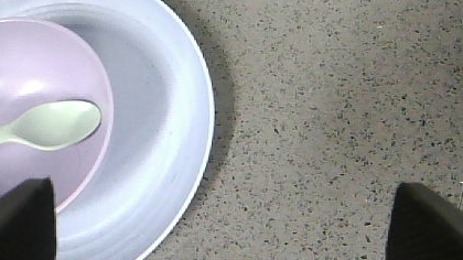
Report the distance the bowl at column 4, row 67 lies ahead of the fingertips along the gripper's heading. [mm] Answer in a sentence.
The approach-axis offset between the TCP and the bowl at column 4, row 67 is 262 millimetres.
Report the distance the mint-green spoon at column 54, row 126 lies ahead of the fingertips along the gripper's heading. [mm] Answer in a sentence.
The approach-axis offset between the TCP and the mint-green spoon at column 54, row 126 is 228 millimetres.
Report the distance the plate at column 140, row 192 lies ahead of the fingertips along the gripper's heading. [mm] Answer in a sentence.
The approach-axis offset between the TCP and the plate at column 140, row 192 is 200 millimetres.
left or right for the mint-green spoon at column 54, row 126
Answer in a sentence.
To center on the mint-green spoon at column 54, row 126, the arm must translate left.
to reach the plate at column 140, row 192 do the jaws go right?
no
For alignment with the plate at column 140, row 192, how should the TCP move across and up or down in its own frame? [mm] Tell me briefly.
It's 54 millimetres to the left and 120 millimetres down.
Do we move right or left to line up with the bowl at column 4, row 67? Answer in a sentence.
Aligning the TCP with the bowl at column 4, row 67 requires a shift to the left.
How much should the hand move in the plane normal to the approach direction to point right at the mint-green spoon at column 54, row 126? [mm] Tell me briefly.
You'd move 113 millimetres to the left and 86 millimetres down.
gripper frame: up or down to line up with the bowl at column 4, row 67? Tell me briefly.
Move the gripper down.
